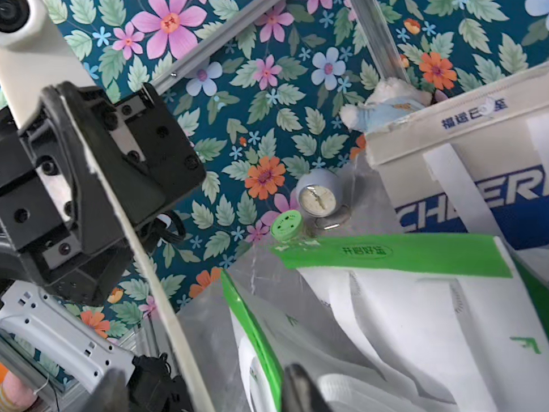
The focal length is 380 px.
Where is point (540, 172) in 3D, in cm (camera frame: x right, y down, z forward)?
(22.7, -3.1, 39.4)

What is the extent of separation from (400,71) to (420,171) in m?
0.56

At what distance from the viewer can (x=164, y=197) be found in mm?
187

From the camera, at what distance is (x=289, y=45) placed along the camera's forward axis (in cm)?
83.4

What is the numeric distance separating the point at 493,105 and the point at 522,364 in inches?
7.74

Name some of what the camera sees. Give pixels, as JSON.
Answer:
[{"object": "receipt", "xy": [150, 274]}]

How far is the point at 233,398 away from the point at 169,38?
617mm

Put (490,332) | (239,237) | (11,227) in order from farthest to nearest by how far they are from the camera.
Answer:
1. (239,237)
2. (490,332)
3. (11,227)

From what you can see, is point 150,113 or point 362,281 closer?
point 150,113

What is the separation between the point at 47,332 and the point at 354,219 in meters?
0.56

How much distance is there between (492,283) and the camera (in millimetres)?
290

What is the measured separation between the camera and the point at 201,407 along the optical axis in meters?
0.08

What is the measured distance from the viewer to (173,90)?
760mm

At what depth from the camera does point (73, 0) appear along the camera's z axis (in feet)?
2.05

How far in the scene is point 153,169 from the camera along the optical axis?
194 mm

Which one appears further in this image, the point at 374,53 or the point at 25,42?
the point at 374,53

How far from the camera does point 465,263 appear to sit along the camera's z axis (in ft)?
0.96

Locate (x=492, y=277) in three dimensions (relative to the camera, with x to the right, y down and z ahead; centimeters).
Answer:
(13.5, 4.1, 28.7)
